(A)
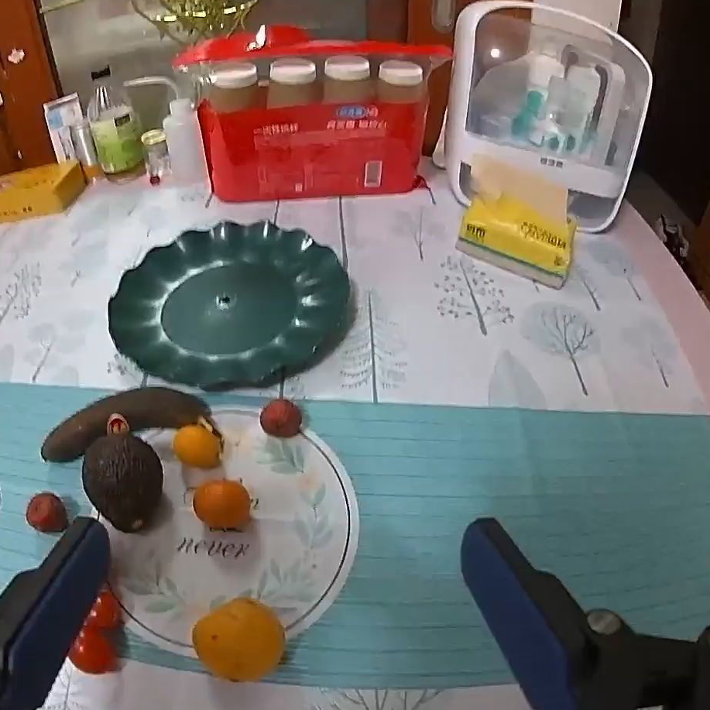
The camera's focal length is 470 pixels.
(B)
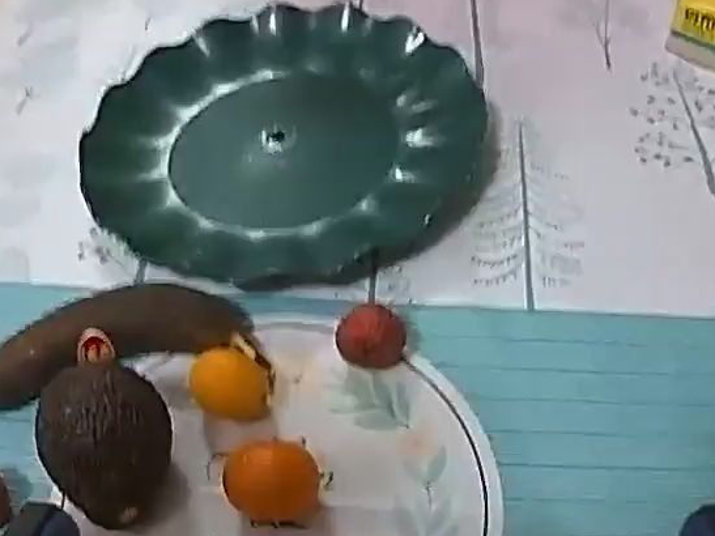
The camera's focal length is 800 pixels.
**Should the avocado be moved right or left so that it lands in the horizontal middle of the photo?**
Right

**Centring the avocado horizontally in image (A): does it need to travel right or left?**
Right

